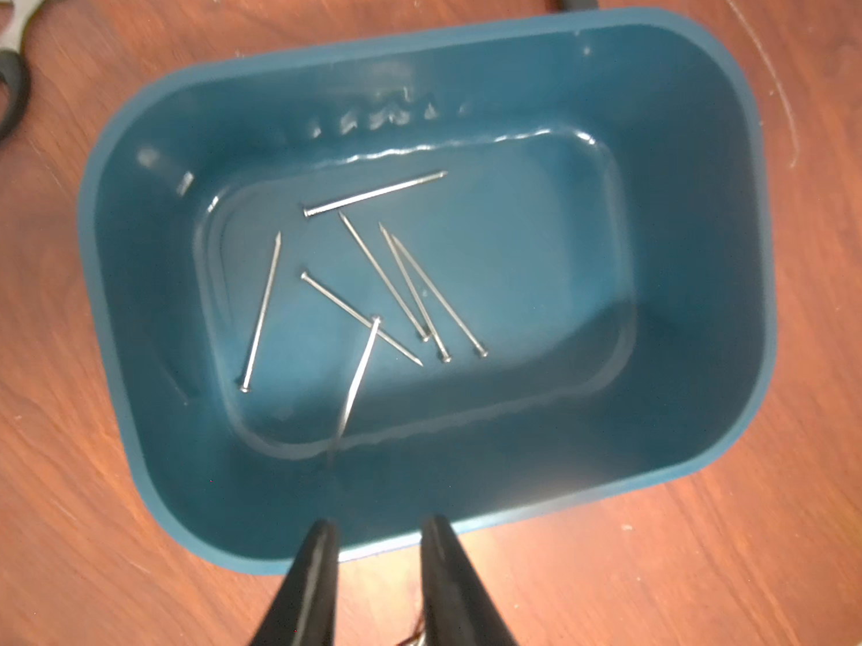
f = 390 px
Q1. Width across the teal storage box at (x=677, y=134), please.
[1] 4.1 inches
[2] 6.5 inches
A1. 2

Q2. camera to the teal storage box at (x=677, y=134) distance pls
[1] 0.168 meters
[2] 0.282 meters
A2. 1

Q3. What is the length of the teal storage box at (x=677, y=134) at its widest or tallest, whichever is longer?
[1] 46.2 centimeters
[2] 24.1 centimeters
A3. 2

